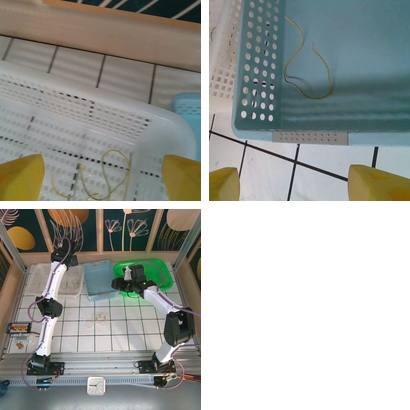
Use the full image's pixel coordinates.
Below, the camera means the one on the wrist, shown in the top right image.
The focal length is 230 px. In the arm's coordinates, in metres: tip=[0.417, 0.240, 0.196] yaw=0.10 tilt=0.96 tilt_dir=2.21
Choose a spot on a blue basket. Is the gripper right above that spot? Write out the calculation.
Blue basket: pixel (364, 37)
Where the gripper would land: (399, 170)
Error right in the image ≈ -0.015 m
Error up in the image ≈ 0.151 m
Image right, in the arm's axes = (cos(yaw), sin(yaw)) = (cos(0.10), sin(0.10)) = (0.995, 0.100)
Image up, in the arm's axes = (-sin(yaw), cos(yaw)) = (-0.100, 0.995)
Move = error right × image right + error up × image up = -0.015 × (0.995, 0.100) + 0.151 × (-0.100, 0.995) = (-0.030, 0.149) m
New position = tip + move = (0.417, 0.240) + (-0.030, 0.149) = (0.387, 0.389) m
Distance to move = √((-0.030)² + 0.149²) = 0.152 m
Lined up (within 0.02 m)? 0.152 ≥ 0.02, so no
